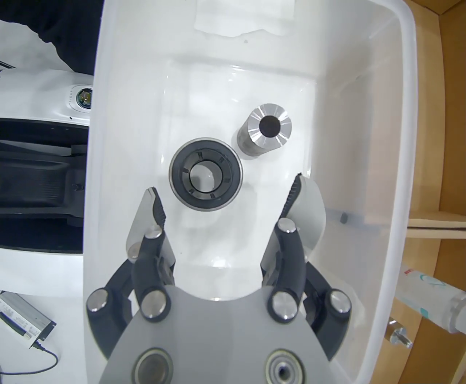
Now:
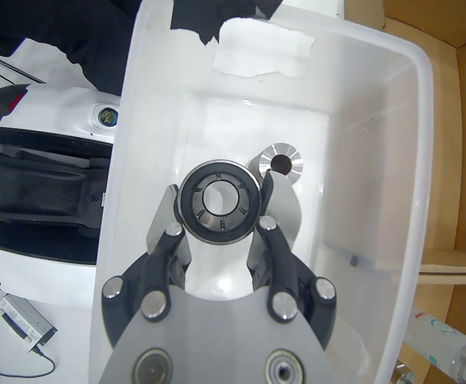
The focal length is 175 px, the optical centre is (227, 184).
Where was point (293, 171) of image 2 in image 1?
[282, 134]
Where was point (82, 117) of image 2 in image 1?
[59, 100]
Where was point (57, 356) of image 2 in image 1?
[59, 349]
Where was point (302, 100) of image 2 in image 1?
[289, 64]
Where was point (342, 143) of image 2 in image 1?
[329, 107]
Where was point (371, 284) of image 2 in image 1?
[362, 238]
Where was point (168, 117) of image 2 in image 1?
[150, 85]
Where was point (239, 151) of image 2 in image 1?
[226, 119]
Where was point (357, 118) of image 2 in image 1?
[344, 79]
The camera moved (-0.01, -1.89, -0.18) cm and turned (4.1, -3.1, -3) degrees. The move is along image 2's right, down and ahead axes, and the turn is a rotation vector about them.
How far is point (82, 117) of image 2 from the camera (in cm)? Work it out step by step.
Same point in image 1: (59, 100)
Lens distortion: too large to triangulate
Estimated depth ≈ 39.6 cm
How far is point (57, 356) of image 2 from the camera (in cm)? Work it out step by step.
Same point in image 1: (59, 349)
Lens distortion: too large to triangulate
Estimated depth ≈ 67.6 cm
